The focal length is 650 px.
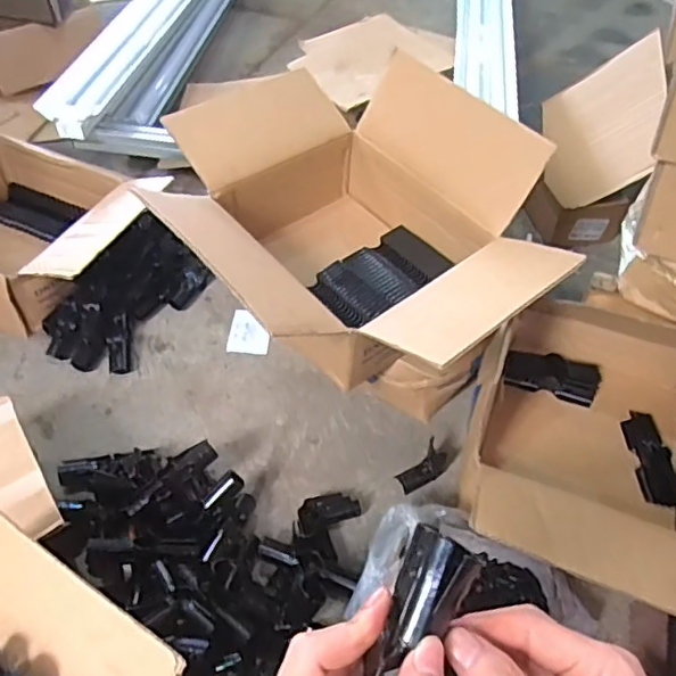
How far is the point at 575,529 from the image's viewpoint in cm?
69.7

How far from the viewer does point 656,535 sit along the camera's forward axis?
2.354 ft

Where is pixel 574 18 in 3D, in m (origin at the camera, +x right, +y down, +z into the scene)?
(0.689, -0.931, 1.901)

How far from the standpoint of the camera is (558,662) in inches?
11.75

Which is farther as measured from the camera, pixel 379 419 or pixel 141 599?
pixel 379 419

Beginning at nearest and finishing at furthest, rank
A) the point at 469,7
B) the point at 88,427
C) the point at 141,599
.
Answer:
the point at 141,599
the point at 88,427
the point at 469,7

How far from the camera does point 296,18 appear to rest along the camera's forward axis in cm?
185.1

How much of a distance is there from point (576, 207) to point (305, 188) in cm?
53.2

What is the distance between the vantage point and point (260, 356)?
3.499 feet

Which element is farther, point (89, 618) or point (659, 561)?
point (659, 561)

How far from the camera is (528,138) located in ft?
2.737

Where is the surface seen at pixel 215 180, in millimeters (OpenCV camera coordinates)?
(-170, -219, 904)

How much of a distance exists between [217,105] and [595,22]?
145.4 cm

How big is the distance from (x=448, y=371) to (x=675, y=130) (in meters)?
0.405

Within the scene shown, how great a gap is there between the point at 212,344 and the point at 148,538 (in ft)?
1.188

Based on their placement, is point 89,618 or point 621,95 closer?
point 89,618

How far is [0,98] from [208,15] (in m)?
0.546

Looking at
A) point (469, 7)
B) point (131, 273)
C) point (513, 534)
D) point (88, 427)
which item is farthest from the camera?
point (469, 7)

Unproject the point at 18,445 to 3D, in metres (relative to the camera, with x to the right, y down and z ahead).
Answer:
(-0.387, 0.131, 0.791)

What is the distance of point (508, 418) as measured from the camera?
93.1 cm

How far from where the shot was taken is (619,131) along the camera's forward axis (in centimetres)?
117.8

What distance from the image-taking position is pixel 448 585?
0.293 metres

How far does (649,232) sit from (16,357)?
3.126 feet
